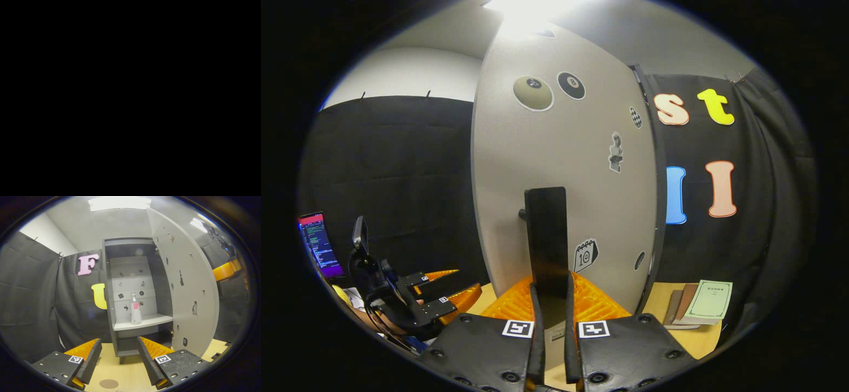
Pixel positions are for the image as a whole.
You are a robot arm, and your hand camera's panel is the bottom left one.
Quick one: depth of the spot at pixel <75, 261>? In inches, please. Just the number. 40.2
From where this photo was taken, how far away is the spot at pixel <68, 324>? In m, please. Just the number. 0.833
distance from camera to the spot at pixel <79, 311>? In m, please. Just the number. 0.893
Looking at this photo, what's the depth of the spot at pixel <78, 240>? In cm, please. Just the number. 205.0
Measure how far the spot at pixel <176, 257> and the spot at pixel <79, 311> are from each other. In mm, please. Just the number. 1096
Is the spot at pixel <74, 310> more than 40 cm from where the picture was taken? Yes.
